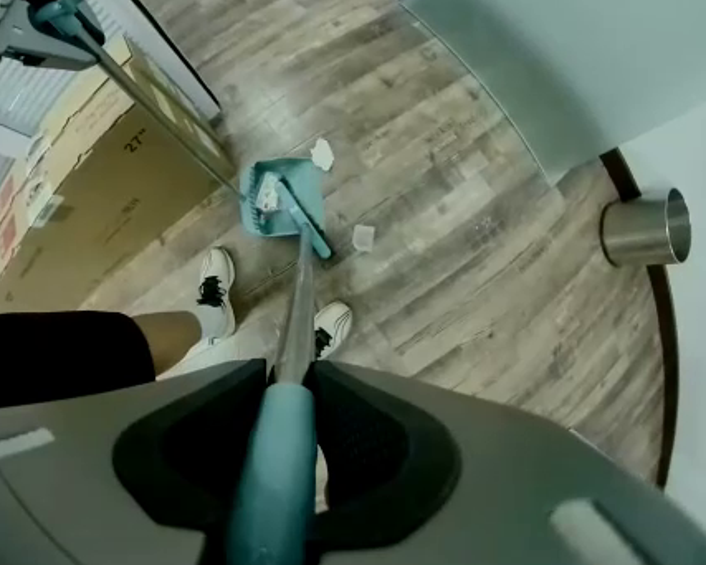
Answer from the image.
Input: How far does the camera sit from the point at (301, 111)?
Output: 685 mm from the camera.
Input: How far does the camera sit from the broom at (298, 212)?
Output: 650 mm from the camera.
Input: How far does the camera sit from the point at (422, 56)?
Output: 691 mm from the camera.
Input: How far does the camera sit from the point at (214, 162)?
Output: 566 mm from the camera.
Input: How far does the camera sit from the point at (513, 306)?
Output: 780 mm from the camera.
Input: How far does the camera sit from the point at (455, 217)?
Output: 745 mm from the camera.
